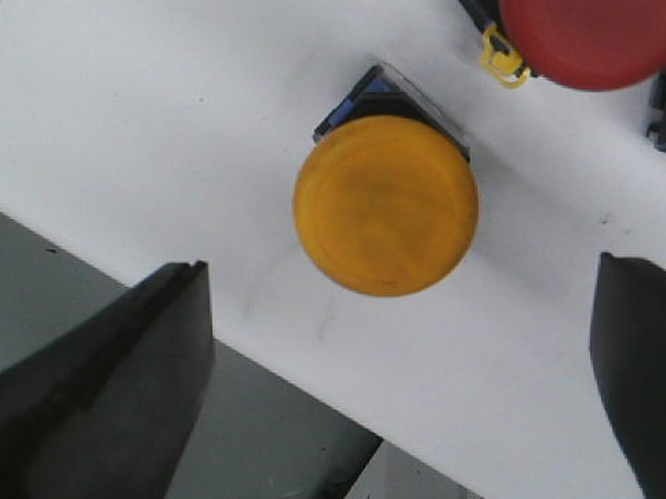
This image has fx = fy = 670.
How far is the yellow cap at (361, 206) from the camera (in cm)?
13.9
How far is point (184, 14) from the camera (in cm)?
20.2
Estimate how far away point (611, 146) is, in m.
0.209
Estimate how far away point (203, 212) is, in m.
0.217
